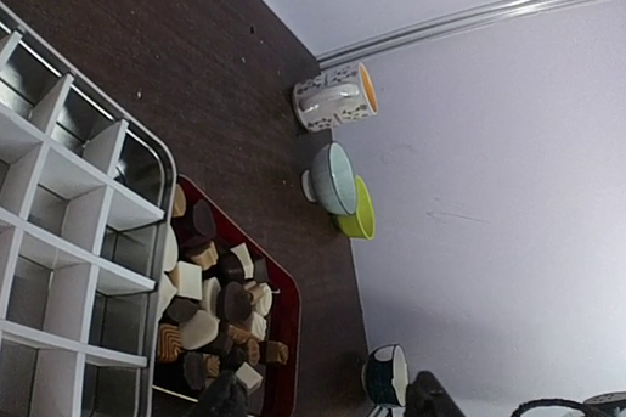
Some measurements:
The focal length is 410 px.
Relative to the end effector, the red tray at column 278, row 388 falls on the left.
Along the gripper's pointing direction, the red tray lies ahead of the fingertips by 8.1in.
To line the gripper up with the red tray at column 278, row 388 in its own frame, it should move 1.9in to the left and 10.8in down.
